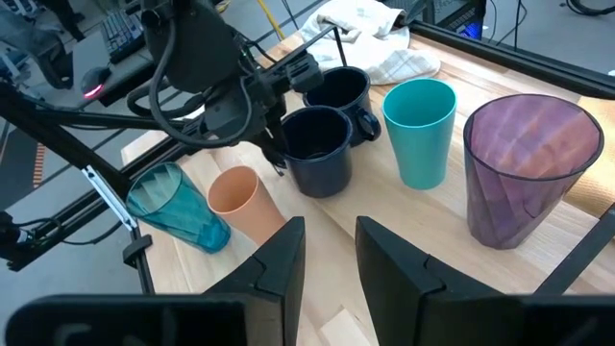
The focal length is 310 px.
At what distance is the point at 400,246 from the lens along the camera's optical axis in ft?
0.265

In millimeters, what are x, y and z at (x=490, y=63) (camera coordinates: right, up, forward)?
(342, 205, 570)

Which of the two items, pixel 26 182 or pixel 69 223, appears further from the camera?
pixel 26 182

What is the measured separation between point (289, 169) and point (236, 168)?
0.253 ft

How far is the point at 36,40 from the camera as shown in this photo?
2.855 m

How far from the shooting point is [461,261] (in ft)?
1.158

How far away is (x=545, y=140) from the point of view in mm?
275

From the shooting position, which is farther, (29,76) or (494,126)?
(29,76)

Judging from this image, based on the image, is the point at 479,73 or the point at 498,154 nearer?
the point at 498,154

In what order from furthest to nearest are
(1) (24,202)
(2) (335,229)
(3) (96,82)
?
(1) (24,202)
(3) (96,82)
(2) (335,229)

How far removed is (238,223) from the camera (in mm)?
419

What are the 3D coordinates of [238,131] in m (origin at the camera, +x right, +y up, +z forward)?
(-0.064, 0.043, 0.302)

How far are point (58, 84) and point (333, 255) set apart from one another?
3427mm

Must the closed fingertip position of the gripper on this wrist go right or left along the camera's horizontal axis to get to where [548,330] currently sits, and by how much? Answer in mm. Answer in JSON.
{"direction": "right", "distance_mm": 18}

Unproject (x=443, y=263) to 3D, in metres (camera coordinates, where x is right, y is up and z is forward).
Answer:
(0.032, -0.020, 0.072)

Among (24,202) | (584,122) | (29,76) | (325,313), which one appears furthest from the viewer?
(29,76)

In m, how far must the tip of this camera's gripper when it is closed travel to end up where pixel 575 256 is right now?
0.199

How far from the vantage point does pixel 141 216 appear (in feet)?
1.342

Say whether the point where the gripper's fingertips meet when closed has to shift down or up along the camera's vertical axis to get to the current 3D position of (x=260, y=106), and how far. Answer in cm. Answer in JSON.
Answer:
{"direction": "up", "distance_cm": 8.7}

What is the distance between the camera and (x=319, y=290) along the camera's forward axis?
1.398 ft

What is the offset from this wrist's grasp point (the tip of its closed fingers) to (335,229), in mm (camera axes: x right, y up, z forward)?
(36, -63, 364)

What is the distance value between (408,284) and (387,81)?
60.3 centimetres

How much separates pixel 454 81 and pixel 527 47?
1.597m

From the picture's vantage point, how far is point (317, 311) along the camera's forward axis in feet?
1.346

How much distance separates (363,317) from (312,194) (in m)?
0.176

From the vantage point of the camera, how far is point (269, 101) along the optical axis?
325 mm

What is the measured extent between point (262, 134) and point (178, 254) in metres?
0.310
